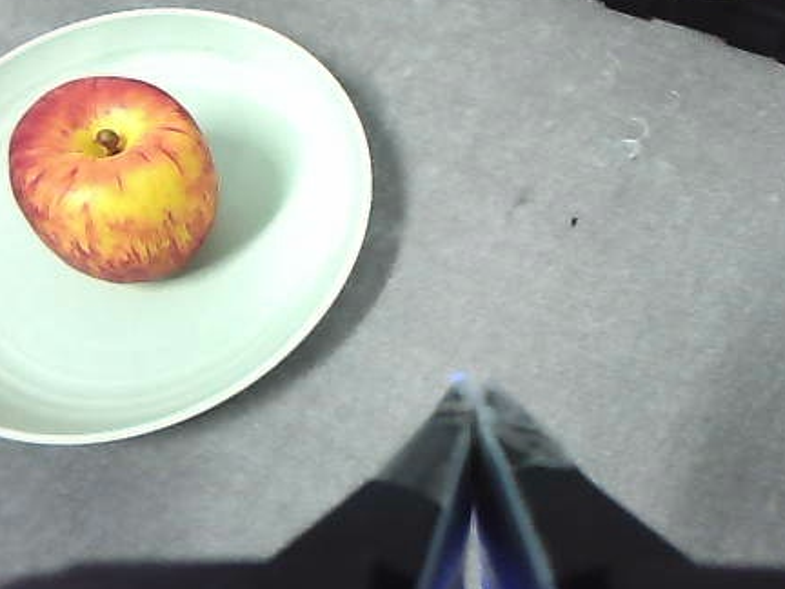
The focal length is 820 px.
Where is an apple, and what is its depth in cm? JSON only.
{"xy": [111, 168], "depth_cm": 28.5}
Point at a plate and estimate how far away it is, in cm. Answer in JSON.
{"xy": [31, 349], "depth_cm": 32.1}
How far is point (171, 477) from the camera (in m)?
0.304
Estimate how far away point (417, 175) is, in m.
0.362
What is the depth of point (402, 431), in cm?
31.0
